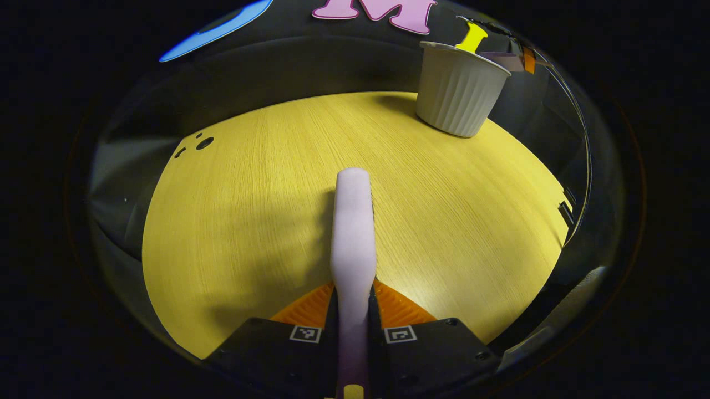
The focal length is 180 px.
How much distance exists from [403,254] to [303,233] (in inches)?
4.44

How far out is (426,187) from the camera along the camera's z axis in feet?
0.762

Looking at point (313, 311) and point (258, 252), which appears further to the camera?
point (258, 252)

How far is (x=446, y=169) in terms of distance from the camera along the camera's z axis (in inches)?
10.10

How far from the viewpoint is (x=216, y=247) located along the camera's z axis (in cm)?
16.6

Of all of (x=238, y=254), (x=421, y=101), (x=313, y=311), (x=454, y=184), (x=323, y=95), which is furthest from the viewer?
(x=323, y=95)

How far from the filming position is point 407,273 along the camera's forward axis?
0.544ft

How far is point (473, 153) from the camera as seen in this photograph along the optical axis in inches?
11.50

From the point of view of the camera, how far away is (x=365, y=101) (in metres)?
0.397

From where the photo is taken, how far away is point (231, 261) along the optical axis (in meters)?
0.160

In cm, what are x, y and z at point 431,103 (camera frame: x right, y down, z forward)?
(16.4, -24.2, 29.4)

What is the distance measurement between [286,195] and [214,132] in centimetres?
34.8

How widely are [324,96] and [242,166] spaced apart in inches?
13.17

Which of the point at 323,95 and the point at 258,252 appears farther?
the point at 323,95

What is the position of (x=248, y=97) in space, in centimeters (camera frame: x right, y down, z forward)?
(-27.3, -31.4, 31.6)

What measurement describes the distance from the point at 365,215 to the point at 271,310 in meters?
0.146

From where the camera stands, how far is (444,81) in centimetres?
23.2

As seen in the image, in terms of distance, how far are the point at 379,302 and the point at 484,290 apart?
156 millimetres

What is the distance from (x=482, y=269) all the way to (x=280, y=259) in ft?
0.785

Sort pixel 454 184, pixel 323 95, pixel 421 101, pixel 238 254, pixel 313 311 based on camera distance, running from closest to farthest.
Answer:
pixel 313 311
pixel 238 254
pixel 454 184
pixel 421 101
pixel 323 95

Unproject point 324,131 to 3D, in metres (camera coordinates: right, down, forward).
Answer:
(-0.056, -0.155, 0.301)

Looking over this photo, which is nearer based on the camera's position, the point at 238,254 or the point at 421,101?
the point at 238,254

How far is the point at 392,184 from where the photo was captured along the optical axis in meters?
0.233
